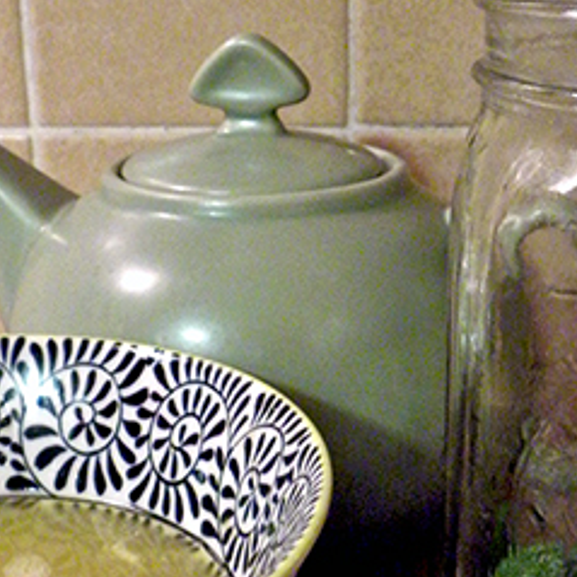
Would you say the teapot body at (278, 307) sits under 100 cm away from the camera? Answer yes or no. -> Yes.
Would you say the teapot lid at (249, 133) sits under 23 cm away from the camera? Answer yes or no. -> No.
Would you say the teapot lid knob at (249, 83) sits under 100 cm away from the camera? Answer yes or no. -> Yes.
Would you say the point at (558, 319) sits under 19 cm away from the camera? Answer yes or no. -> No.
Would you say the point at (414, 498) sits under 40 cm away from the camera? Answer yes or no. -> No.
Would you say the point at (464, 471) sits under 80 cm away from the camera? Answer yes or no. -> Yes.
